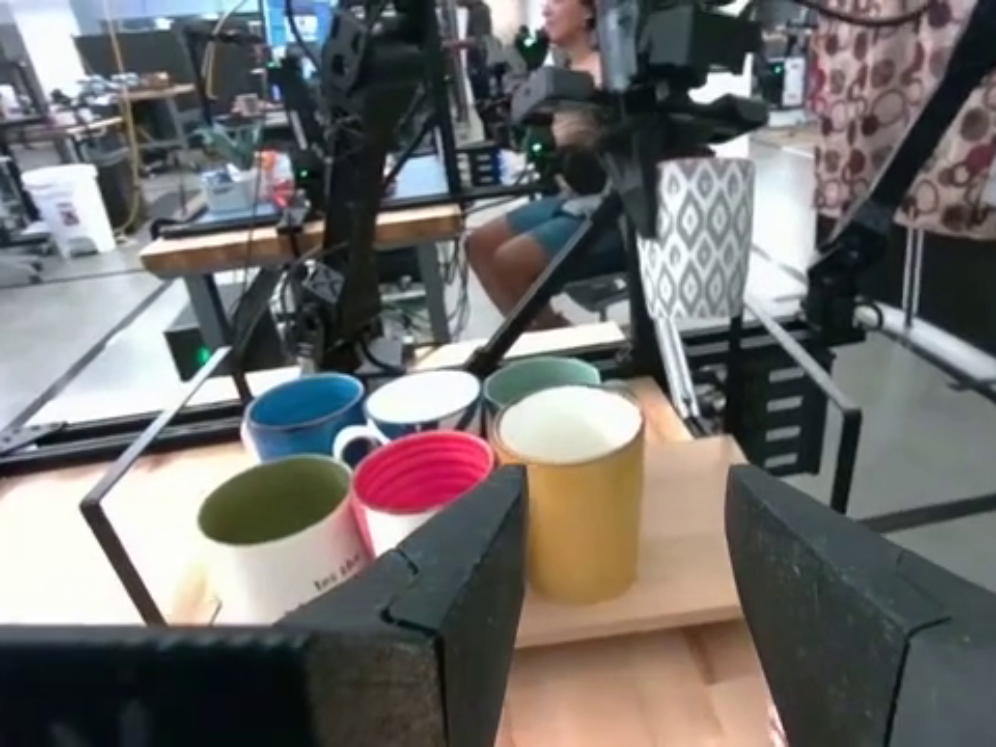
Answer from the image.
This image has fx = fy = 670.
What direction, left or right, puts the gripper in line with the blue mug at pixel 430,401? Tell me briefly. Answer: Left, I think.
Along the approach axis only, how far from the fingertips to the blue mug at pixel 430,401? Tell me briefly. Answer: 34.7 cm along the approach axis.
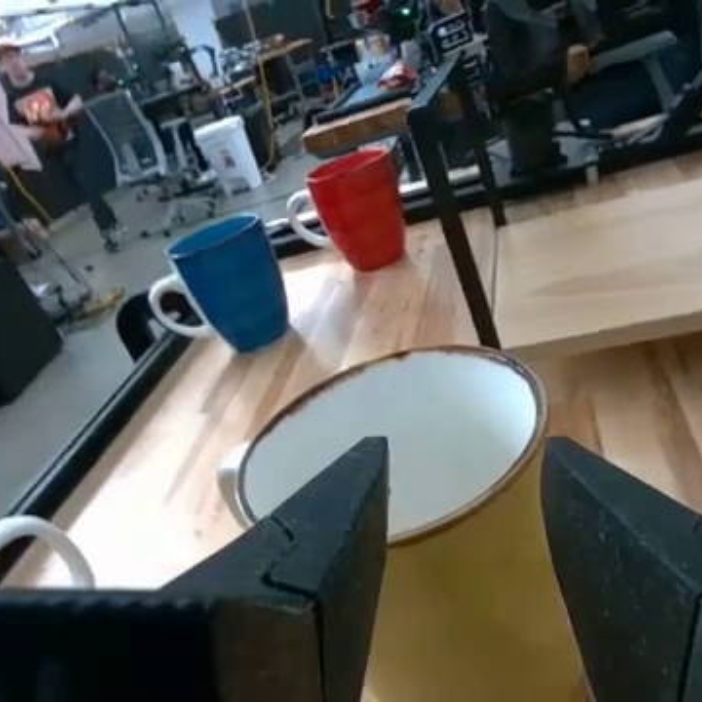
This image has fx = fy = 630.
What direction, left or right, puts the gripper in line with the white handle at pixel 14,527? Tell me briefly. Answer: Left, I think.
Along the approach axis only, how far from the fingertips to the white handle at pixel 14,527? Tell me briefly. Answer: 14.0 cm along the approach axis.
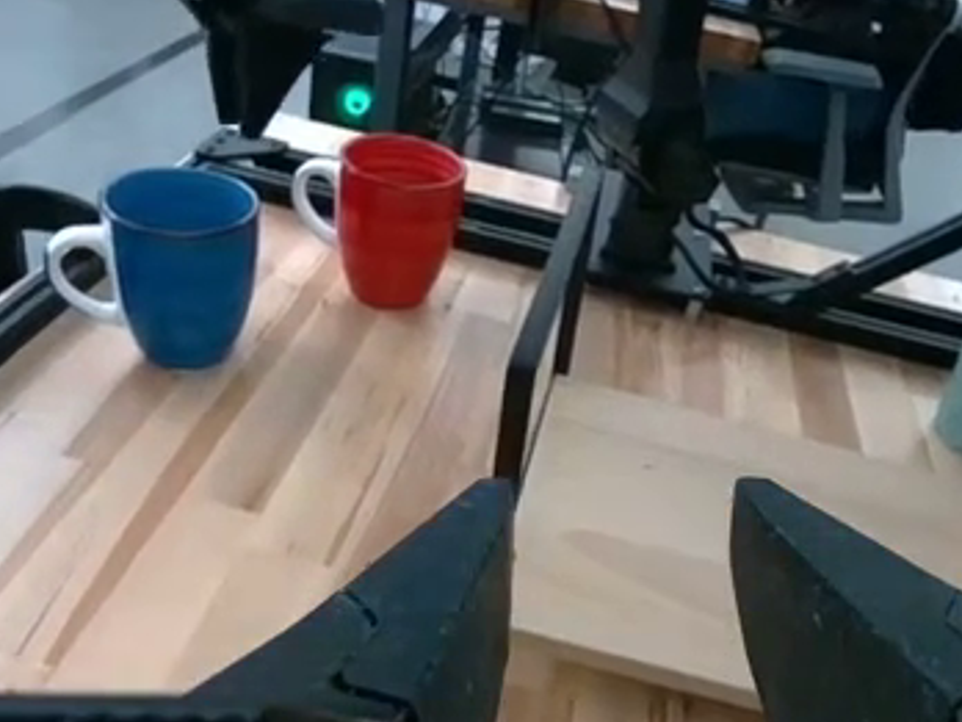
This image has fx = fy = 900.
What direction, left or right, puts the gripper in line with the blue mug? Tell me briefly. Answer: Left, I think.
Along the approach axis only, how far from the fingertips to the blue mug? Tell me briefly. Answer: 38.8 cm along the approach axis.
